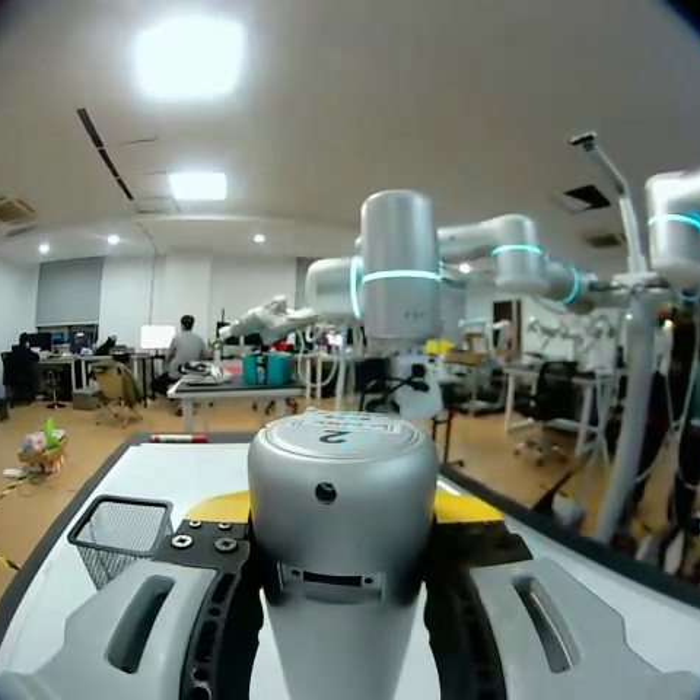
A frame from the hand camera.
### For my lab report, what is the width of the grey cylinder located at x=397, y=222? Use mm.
88

